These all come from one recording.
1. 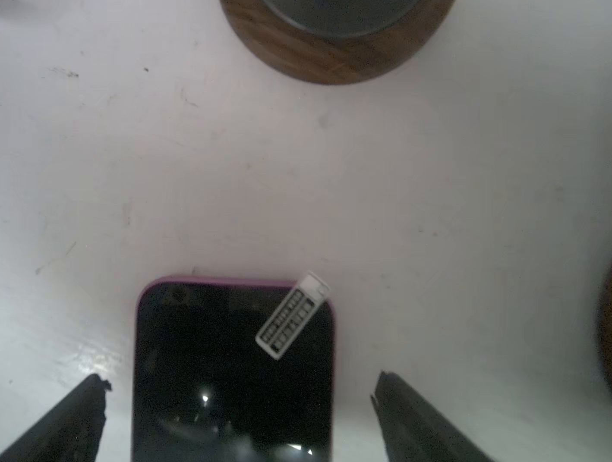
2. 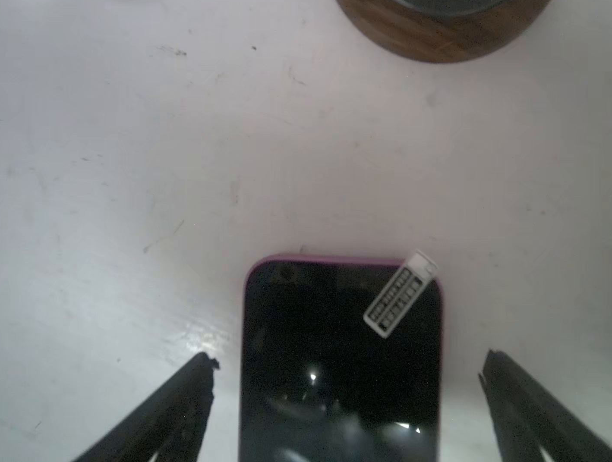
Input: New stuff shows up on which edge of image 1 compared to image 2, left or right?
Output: right
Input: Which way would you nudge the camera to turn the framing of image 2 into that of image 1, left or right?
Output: right
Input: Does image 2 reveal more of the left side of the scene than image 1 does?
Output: yes
